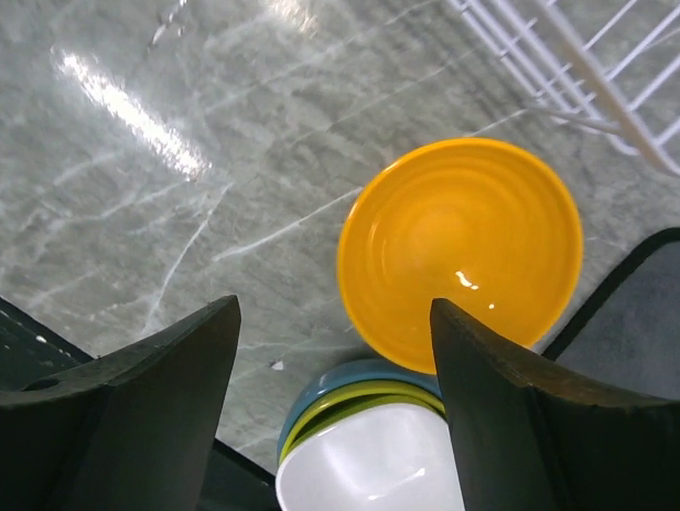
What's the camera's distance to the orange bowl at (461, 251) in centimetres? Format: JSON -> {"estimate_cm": 25.6}
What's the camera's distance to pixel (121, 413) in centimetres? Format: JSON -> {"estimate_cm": 7.5}
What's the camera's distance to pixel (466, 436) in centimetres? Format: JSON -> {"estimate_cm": 10.2}
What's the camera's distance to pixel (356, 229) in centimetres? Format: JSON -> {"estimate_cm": 21.8}
